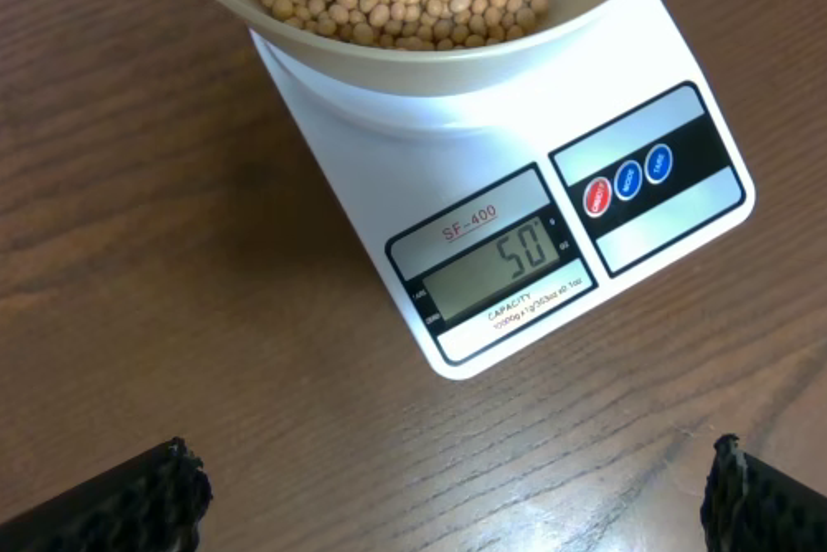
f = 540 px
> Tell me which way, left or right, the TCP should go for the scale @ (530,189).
right
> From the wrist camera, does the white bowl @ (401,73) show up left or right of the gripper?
left
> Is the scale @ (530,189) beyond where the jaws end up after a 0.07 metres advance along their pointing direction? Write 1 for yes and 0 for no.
1
